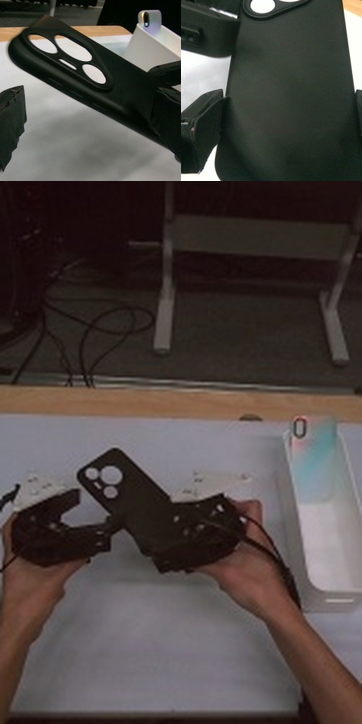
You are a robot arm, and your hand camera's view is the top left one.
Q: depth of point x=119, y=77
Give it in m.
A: 0.124 m, roughly.
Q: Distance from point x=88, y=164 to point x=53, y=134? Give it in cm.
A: About 6.2 cm.
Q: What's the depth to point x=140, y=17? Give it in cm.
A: It's roughly 36.8 cm from the lens.
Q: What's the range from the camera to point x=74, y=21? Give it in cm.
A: Its depth is about 206.4 cm.
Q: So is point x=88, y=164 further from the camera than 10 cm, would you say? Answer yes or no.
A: Yes.
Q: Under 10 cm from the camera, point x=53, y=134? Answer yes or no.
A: No.
